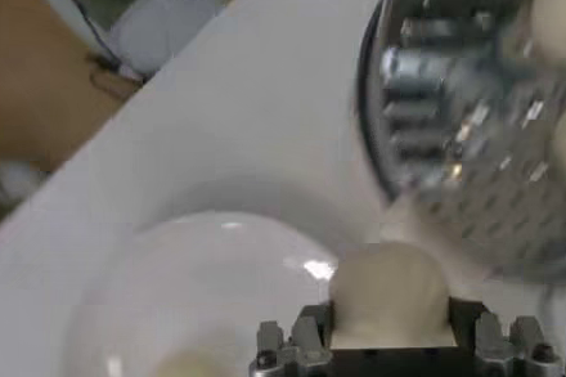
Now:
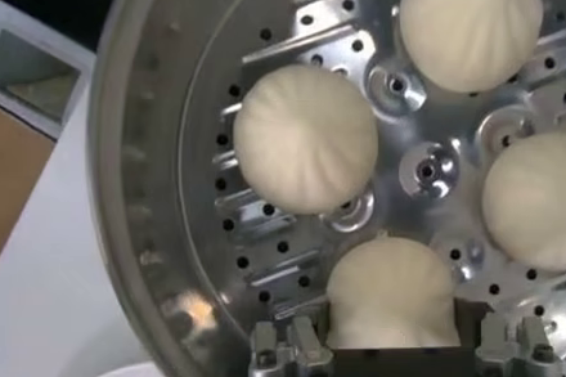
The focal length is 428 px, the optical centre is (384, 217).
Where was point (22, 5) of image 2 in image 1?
out of view
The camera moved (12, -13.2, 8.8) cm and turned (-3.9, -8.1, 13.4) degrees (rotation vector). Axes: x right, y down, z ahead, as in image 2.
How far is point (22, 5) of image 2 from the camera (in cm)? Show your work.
Match in image 1: out of view, so can't triangulate
Depth by eye ≈ 71.6 cm
